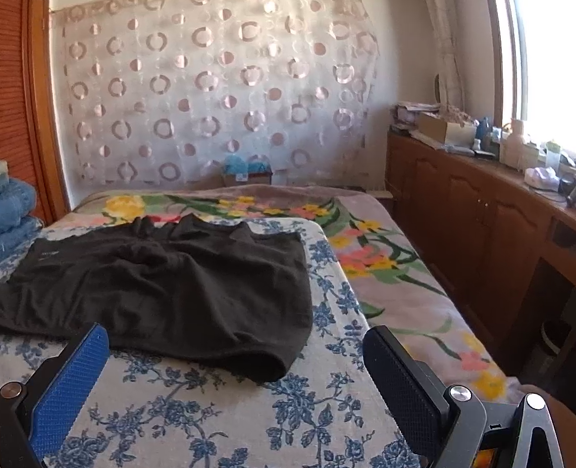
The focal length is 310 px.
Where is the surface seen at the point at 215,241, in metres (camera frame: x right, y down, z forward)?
(-0.098, 0.010, 0.417)

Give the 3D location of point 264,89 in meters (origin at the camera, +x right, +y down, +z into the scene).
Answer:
(-0.127, -0.966, 1.922)

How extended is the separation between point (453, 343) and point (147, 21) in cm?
234.5

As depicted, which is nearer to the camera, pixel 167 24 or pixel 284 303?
pixel 284 303

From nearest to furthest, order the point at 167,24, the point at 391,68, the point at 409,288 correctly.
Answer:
1. the point at 409,288
2. the point at 167,24
3. the point at 391,68

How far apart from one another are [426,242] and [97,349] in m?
1.817

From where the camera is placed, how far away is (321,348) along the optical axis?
26.2cm

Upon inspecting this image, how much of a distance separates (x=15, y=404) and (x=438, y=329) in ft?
2.473

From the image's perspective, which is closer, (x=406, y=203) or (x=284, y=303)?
(x=284, y=303)

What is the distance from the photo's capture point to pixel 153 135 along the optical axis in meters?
1.945

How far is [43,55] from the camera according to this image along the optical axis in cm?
143.9

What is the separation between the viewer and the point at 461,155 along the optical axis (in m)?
1.399

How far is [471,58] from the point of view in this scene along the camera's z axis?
4.933ft

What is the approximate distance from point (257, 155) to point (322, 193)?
32.45 inches

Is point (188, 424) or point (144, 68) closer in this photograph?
point (188, 424)

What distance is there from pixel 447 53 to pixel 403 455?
214.7cm

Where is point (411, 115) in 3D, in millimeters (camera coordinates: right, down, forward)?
(836, -761, 1829)

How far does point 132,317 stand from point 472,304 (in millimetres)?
1414

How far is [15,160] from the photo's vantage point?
89.8 centimetres

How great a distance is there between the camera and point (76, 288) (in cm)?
30.2

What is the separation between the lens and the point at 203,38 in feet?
5.639

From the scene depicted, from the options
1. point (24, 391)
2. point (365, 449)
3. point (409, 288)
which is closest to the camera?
point (24, 391)

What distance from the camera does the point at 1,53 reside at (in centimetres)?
67.5
